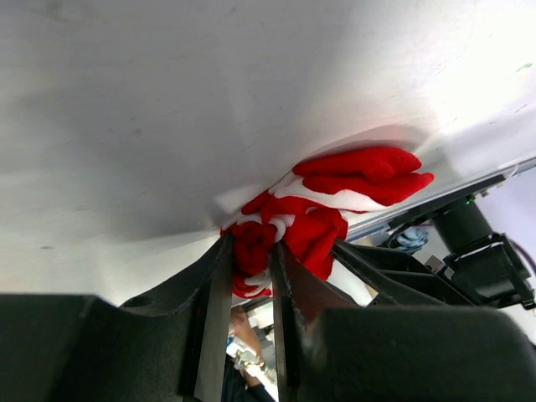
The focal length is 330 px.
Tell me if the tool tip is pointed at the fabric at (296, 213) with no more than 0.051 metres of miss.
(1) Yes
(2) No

1

